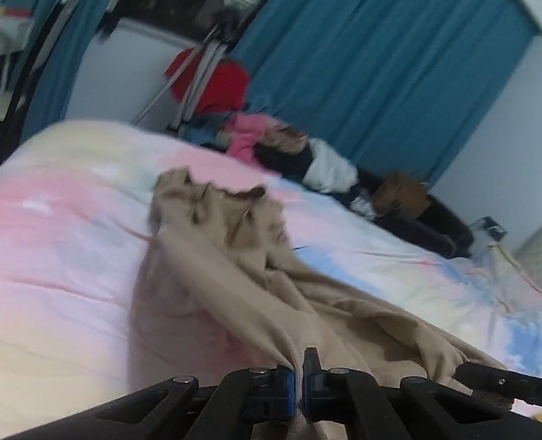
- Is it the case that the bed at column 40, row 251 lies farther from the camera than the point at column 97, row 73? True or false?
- False.
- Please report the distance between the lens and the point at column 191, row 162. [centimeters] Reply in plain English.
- Seen from the camera, the point at column 191, row 162 lies at a depth of 80 cm.
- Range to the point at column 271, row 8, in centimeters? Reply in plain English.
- From the viewpoint of this photo, the point at column 271, row 8 is 161 cm away.
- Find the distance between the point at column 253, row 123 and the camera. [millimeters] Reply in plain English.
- The point at column 253, row 123 has a depth from the camera of 1748 mm.
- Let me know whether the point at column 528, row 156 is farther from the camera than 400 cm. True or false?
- False.
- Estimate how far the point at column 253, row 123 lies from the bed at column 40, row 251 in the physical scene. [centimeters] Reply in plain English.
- The distance of the bed at column 40, row 251 from the point at column 253, row 123 is about 148 cm.
